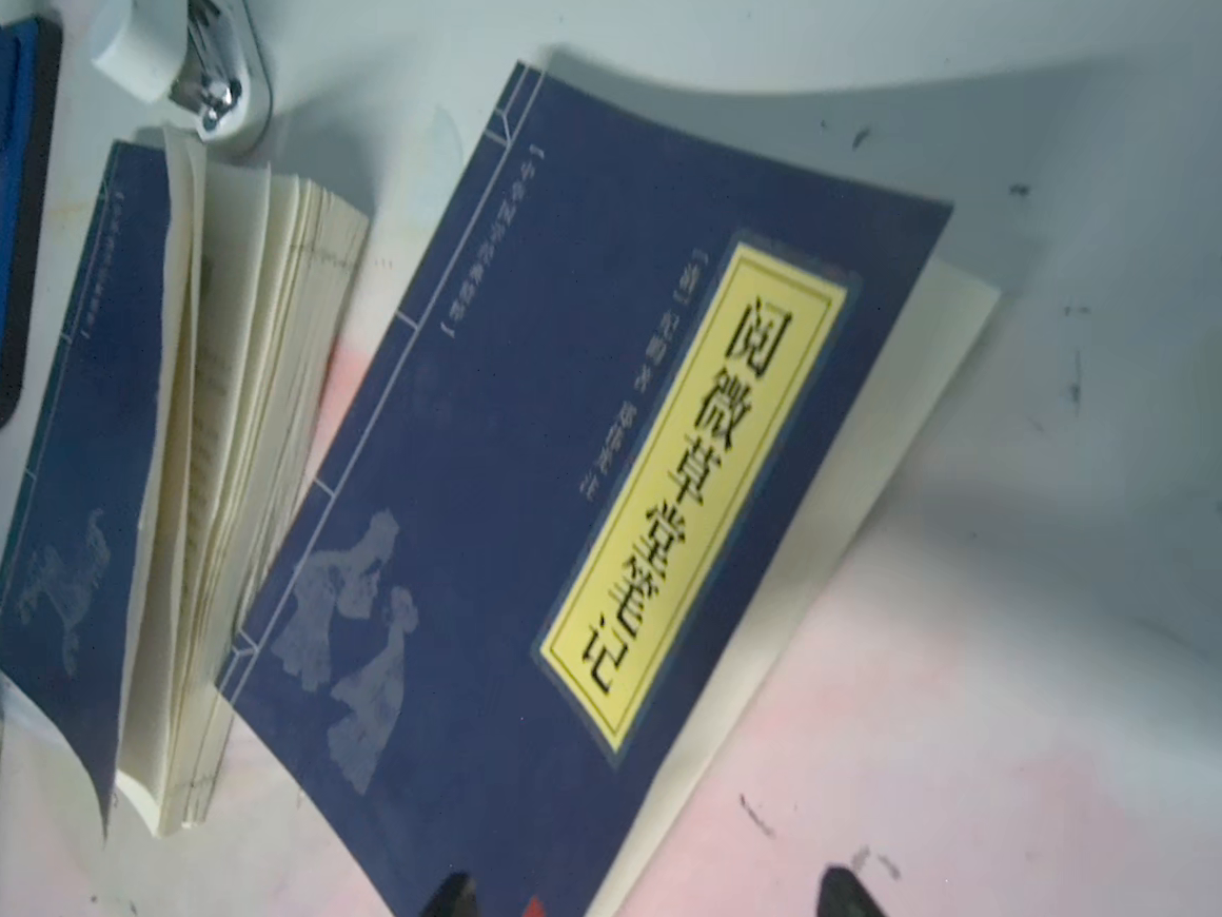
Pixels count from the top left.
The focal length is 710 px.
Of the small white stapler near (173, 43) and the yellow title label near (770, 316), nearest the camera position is the yellow title label.
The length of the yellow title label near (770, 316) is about 3.8 inches.
